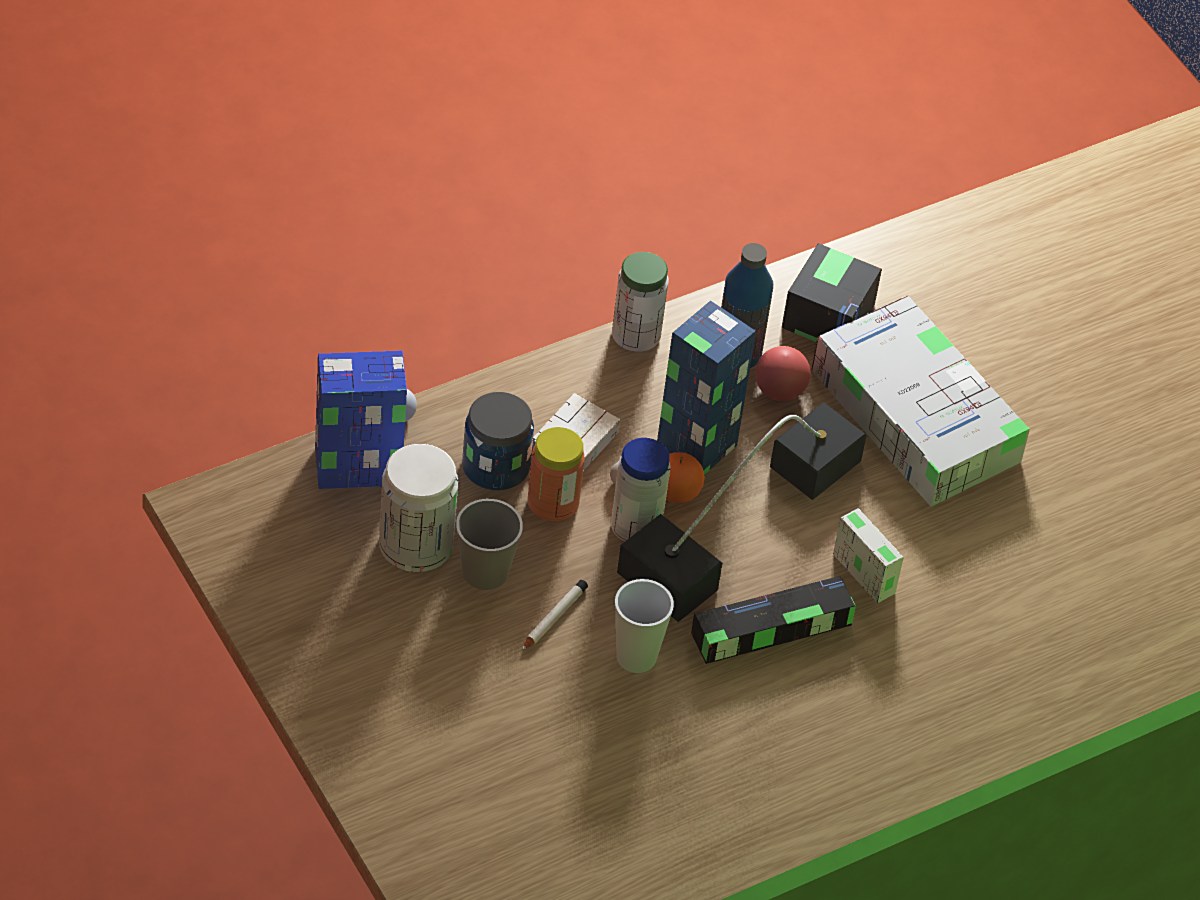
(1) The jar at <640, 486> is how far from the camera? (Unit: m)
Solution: 4.28 m
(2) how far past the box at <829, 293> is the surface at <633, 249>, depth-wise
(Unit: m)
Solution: 1.00 m
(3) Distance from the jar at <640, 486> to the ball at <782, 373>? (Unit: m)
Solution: 0.30 m
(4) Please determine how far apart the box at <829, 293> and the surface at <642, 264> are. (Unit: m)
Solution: 0.24 m
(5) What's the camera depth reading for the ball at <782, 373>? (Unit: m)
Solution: 4.48 m
